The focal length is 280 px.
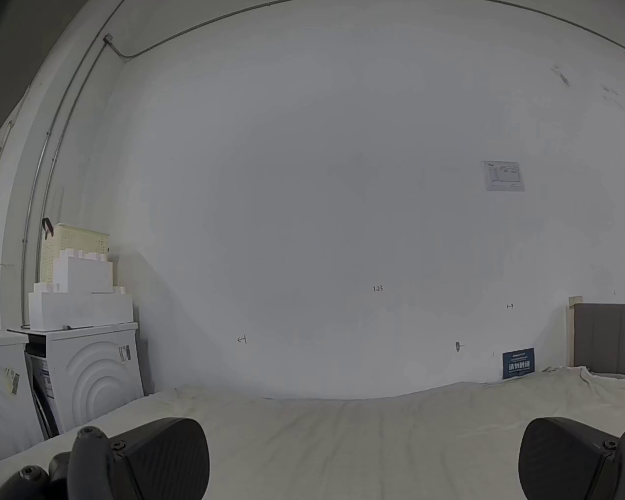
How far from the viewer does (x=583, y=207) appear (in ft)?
3.25

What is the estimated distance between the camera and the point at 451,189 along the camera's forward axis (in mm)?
1161

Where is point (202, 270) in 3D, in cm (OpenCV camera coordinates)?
(-55.6, 9.4, 135.1)

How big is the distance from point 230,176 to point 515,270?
1.47 m

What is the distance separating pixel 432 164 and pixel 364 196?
0.36 m

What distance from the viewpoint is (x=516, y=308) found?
1.01m

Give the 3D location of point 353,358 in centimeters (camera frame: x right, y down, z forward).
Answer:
(16.7, 46.4, 112.3)

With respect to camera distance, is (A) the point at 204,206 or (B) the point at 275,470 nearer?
(B) the point at 275,470

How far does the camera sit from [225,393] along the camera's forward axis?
3.830ft

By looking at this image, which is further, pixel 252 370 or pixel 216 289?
pixel 216 289

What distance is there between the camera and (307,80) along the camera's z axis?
1425 millimetres

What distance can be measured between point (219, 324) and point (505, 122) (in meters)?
1.80

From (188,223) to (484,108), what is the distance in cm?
168.0

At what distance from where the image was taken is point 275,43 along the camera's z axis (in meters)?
1.54

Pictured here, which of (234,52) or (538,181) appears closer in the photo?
(538,181)

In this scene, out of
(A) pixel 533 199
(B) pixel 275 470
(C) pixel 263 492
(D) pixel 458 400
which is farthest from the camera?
(A) pixel 533 199

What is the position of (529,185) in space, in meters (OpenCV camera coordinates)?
(1.050, -0.361, 1.081)

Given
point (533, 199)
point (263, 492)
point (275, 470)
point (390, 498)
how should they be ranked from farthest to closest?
point (533, 199) > point (275, 470) > point (263, 492) > point (390, 498)

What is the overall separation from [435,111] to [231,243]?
1214mm

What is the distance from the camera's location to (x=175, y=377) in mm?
1293

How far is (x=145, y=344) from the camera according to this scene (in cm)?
136.8

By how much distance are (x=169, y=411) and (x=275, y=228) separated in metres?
0.91

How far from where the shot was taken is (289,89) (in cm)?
143.5
